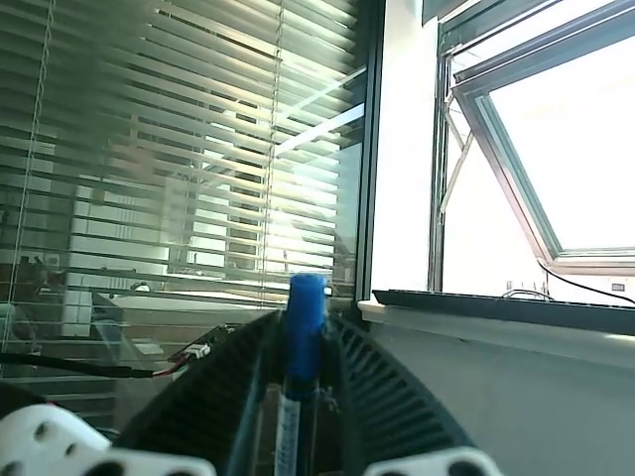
Q1. Quick one: depth of the spot at pixel (452, 142) (metres)? No need to be exact. Digits only.
A1. 0.94

Q2. How far back is the spot at pixel (543, 438) relative to the spot at pixel (377, 369), as seen by the camera (metres)? No need to be exact. Digits only.
A2. 0.39

Q3. Now find how far the spot at pixel (556, 20) is from the spot at pixel (377, 369). I need it in metres. No need to be exact. Digits only.
A3. 0.88

Q4. Tell me how much more distant the spot at pixel (101, 51) is than the spot at pixel (261, 348). I need it in metres. No need to be exact. Digits only.
A4. 0.52

Q5. Depth reading at the spot at pixel (7, 173) (metres)? No need to be exact. Digits only.
A5. 0.56

Q6. From the viewpoint of this shot, is the spot at pixel (556, 20) under 0.4 m away?
A6. No.

